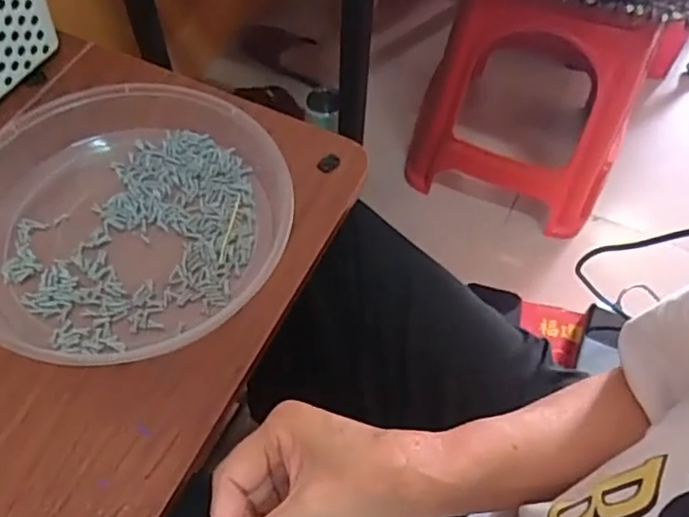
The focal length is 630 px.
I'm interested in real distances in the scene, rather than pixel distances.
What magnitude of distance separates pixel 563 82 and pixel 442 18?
0.34m

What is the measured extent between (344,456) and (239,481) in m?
0.05

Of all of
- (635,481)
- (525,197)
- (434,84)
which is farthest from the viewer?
(525,197)

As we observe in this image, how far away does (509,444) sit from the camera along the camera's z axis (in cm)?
33.0

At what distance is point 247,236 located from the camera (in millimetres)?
473

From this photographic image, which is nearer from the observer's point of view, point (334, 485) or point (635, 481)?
point (635, 481)

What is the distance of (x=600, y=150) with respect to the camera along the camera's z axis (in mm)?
1023

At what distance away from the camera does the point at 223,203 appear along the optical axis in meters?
0.49

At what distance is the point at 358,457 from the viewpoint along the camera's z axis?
29.7cm

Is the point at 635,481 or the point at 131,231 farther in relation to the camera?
the point at 131,231

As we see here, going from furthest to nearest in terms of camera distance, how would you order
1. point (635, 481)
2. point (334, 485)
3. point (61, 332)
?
point (61, 332) > point (334, 485) > point (635, 481)

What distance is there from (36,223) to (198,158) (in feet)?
0.43

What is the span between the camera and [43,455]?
38.4 centimetres

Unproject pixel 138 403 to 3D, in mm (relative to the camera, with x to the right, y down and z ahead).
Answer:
(-132, 93, 400)

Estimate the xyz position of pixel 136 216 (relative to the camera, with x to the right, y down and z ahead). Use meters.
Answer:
(-0.156, -0.031, 0.477)

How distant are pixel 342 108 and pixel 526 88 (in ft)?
1.71

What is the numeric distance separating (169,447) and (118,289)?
0.12m

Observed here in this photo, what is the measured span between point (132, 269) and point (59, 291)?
5.1 centimetres

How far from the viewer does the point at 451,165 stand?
1113 mm

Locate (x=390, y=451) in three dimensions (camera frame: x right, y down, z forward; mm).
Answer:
(23, 95, 303)

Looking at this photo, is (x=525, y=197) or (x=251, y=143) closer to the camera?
(x=251, y=143)

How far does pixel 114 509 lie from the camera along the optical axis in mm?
371

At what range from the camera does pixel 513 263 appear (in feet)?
3.99
